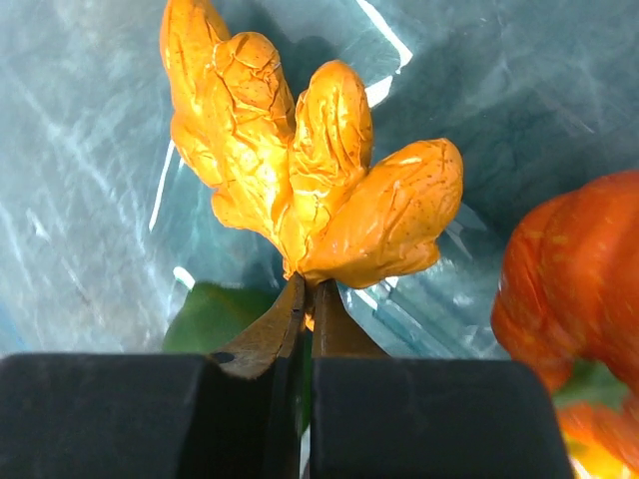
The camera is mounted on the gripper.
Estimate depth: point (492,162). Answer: About 13.8 cm.
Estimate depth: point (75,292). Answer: About 29.4 cm.
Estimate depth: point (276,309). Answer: About 10.8 cm.
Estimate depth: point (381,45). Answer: About 13.9 cm.
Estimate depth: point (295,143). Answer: About 12.0 cm.
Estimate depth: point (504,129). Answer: About 13.3 cm.
